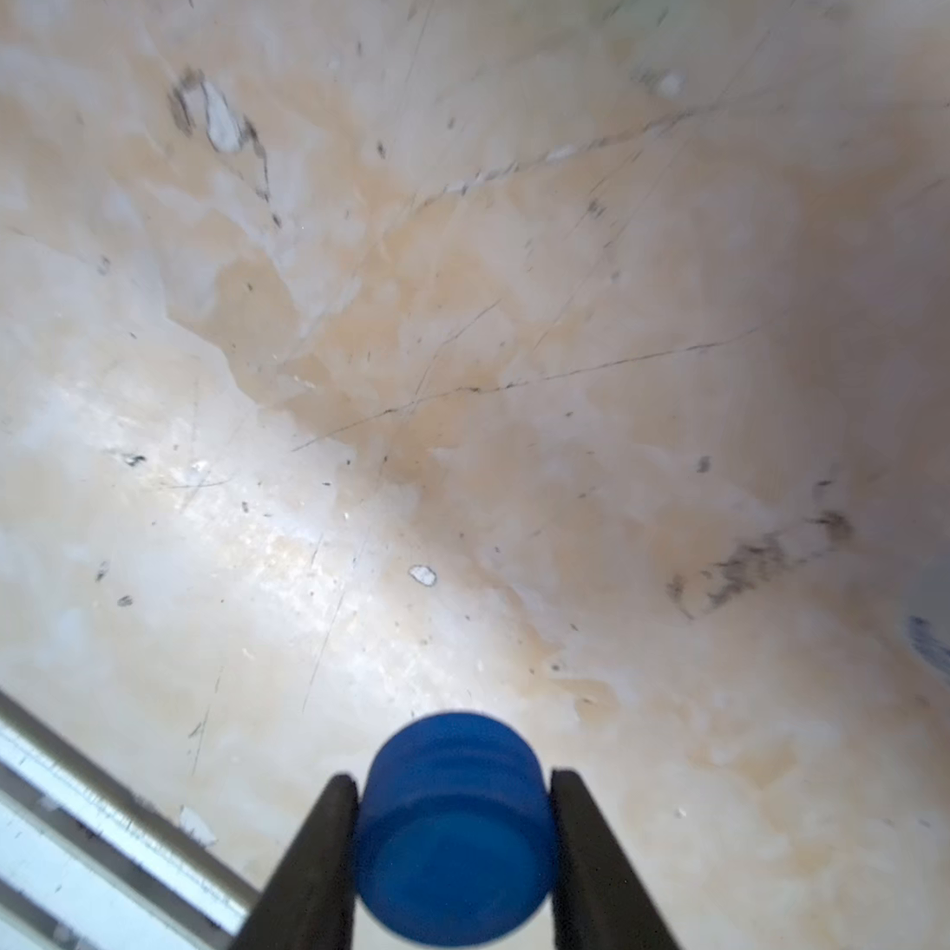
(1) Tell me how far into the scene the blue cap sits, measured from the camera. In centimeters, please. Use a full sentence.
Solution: The photo places the blue cap at a depth of 8.0 centimeters.
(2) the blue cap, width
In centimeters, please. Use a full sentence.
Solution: For the blue cap, the width is 2.8 centimeters.
